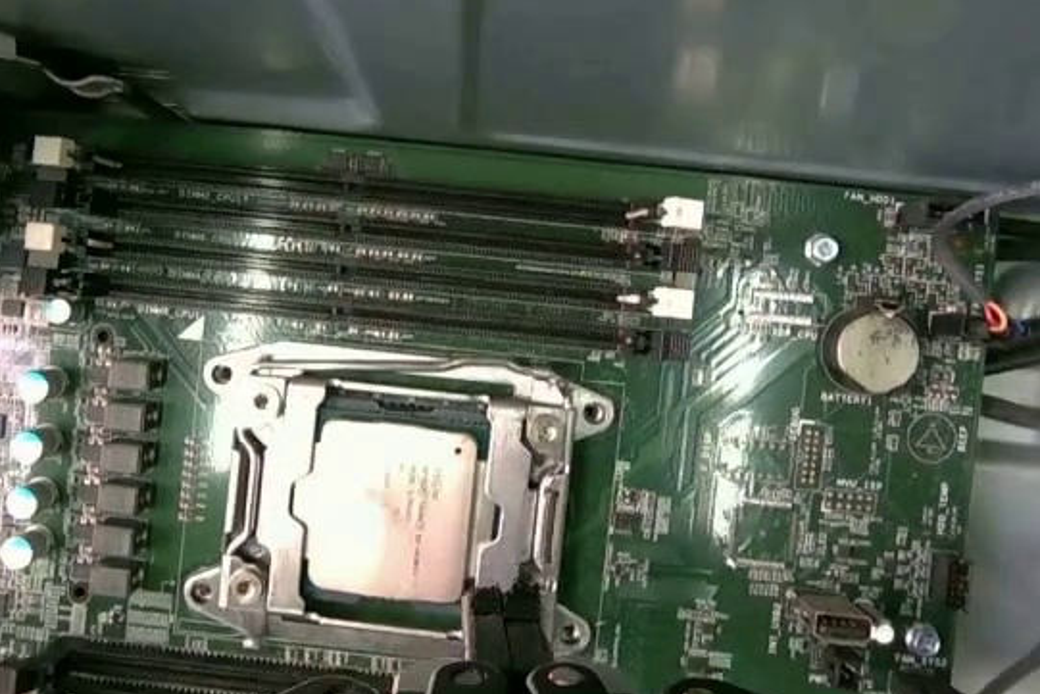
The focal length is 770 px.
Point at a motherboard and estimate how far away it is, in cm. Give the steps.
Pixel: (204, 404)
Endpoints: (406, 143), (406, 664)
Apparent size = 664 - 143 = 521 px
Physical size ≈ 13.1 cm
Depth = focal length · physical size / apparent size = 770 · 13.1 / 521 = 19.4 cm
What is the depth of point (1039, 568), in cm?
20.2
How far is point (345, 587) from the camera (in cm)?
18.5
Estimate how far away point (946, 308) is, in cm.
18.9
